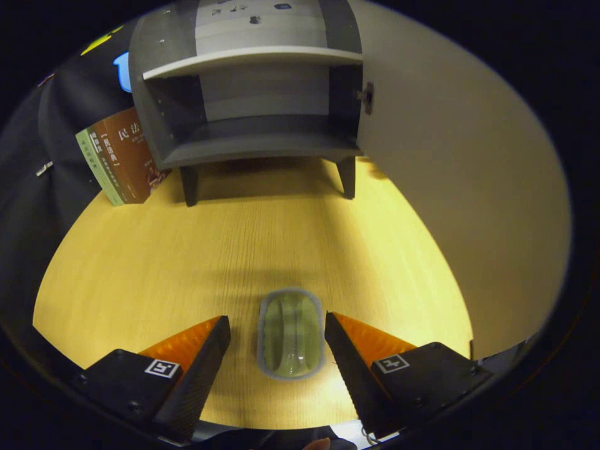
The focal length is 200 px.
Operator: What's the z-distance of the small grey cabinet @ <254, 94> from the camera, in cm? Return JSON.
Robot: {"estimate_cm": 46.9}
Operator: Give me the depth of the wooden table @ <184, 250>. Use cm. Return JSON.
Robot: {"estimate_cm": 30.8}
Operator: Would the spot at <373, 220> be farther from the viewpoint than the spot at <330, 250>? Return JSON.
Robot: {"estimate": true}
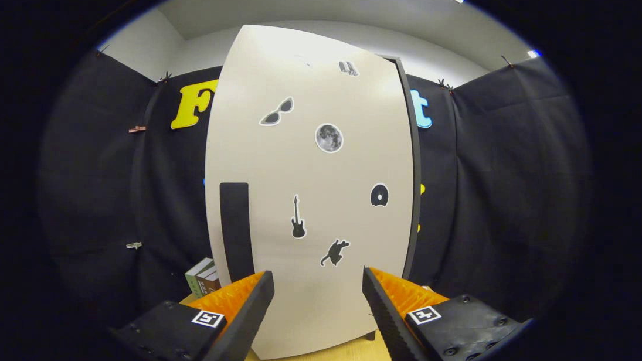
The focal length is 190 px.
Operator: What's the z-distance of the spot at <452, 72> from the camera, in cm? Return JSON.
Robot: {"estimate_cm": 127.6}
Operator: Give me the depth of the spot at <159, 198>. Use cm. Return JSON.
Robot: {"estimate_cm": 63.2}
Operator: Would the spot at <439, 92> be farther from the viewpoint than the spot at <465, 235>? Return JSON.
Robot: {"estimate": true}
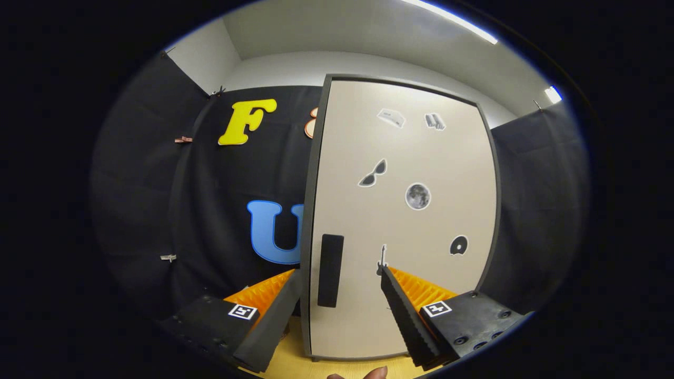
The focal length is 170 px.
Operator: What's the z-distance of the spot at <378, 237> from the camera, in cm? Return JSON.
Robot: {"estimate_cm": 25.0}
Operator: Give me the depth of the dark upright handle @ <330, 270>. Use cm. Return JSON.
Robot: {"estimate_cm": 24.2}
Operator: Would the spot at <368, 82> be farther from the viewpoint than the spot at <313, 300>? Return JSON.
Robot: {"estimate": true}
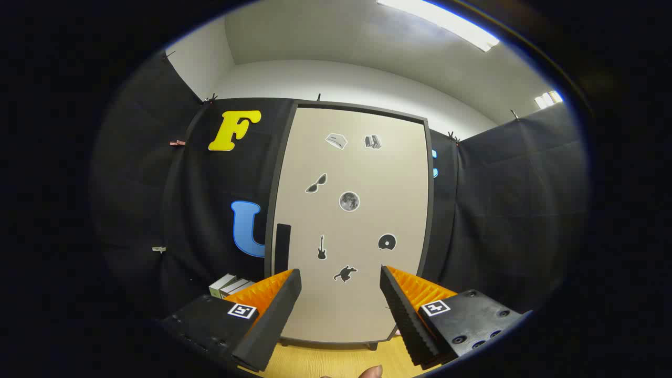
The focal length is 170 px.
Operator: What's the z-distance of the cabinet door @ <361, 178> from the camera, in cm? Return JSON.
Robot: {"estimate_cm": 37.9}
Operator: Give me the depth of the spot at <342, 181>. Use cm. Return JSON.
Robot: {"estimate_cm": 37.5}
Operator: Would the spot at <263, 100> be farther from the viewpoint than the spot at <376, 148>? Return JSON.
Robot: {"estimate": true}
